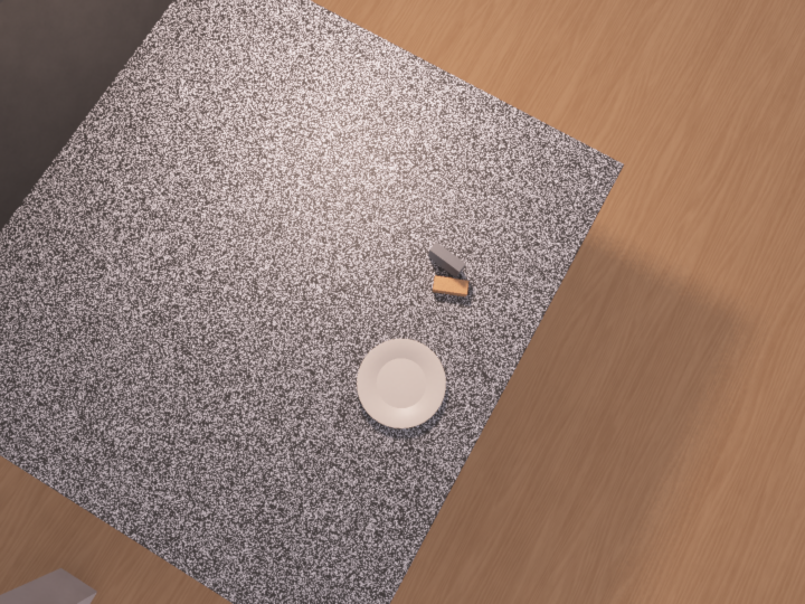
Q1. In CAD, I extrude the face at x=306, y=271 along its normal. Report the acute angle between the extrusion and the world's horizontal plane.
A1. 90°.

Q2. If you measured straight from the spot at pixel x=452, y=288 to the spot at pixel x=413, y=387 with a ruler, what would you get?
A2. 215 mm.

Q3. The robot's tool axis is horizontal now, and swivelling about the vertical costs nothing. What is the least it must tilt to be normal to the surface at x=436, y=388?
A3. 72°.

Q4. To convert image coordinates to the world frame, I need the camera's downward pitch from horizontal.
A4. 79°.

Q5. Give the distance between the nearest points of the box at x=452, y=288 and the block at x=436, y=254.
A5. 7 mm.

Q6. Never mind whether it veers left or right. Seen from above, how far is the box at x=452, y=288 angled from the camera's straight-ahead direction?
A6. 85°.

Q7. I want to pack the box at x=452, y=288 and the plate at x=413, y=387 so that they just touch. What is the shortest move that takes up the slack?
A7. 109 mm.

